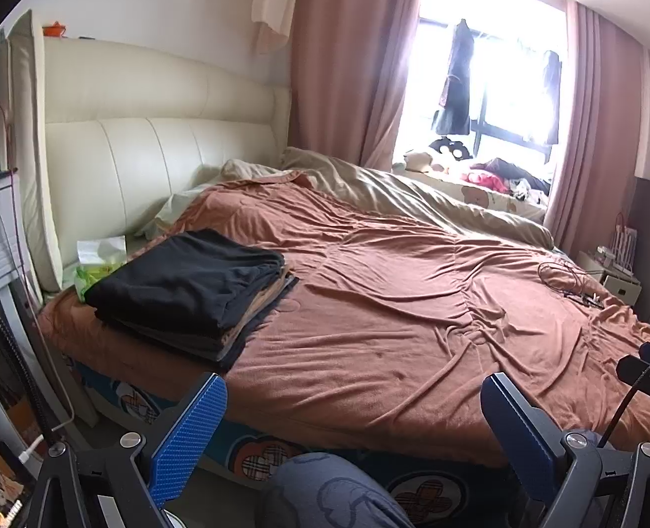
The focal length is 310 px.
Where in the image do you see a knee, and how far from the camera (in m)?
[329, 512], 0.209 m

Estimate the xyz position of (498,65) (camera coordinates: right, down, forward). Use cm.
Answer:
(131.7, -161.2, 174.4)

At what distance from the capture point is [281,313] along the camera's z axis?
22.65 inches

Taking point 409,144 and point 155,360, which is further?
point 409,144

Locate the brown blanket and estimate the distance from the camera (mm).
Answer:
[399, 318], 600 mm

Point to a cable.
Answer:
(540, 272)

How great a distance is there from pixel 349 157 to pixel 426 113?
74.5 centimetres

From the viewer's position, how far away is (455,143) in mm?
2237

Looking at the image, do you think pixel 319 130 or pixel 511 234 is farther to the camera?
pixel 319 130

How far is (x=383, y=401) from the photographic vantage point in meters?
0.38

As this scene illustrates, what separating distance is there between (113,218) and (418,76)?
7.008 ft

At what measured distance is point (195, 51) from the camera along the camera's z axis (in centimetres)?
97.9

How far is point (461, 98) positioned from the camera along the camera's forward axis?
5.981 feet

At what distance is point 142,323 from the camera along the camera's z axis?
1.210ft

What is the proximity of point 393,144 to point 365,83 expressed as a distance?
16.99 inches

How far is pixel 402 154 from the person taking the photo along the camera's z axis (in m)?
1.85

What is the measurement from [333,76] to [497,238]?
135.8 cm

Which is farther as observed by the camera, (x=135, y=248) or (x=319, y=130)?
(x=319, y=130)

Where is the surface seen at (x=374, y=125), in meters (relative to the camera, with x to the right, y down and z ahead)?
(0.293, -0.867, 1.737)

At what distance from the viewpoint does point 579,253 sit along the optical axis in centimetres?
157.9
